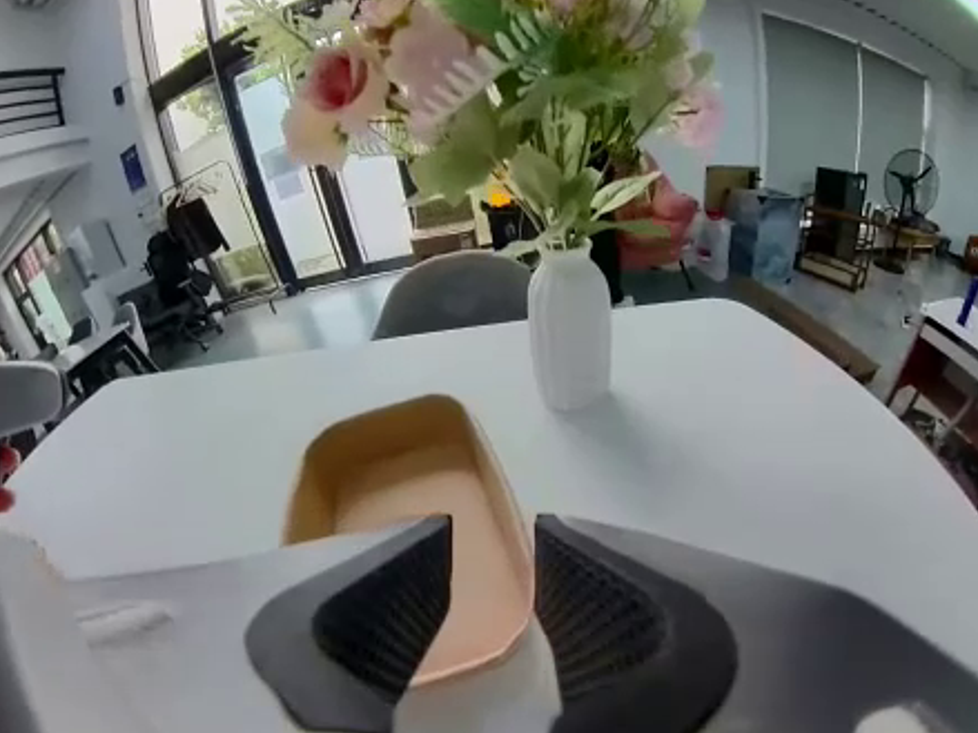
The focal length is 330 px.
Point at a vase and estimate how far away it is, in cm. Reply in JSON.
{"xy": [571, 326], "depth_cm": 21.8}
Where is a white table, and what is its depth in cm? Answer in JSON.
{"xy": [780, 446], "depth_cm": 19.1}
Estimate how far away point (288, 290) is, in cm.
336.9
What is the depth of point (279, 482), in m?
0.242
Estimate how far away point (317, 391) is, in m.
0.350
